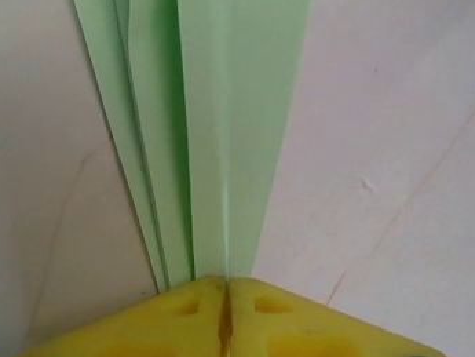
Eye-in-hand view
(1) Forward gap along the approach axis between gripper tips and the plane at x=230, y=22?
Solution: roughly 0.013 meters
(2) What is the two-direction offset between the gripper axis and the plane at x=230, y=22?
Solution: 0.000 meters to the right, then 0.046 meters up
